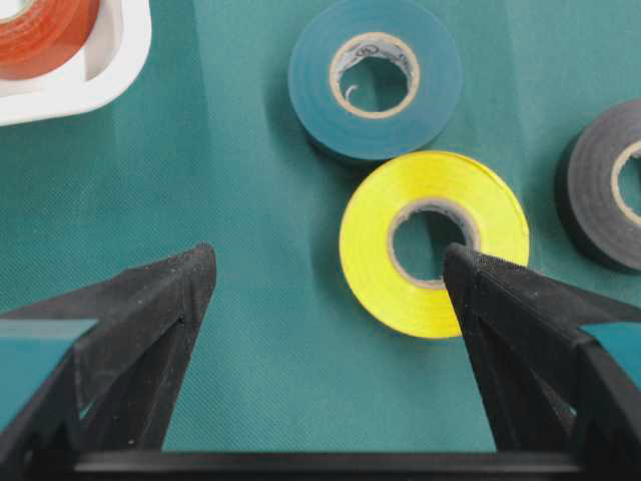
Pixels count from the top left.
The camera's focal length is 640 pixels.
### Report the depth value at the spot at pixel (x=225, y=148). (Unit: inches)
10.9 inches

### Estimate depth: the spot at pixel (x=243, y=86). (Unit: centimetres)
28.1 centimetres

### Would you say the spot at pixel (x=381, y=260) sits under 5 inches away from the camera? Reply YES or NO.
NO

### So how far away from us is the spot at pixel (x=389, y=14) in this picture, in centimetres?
26.5 centimetres

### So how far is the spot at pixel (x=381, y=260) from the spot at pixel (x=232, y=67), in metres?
0.109 metres

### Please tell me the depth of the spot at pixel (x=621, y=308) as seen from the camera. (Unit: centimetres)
11.2 centimetres

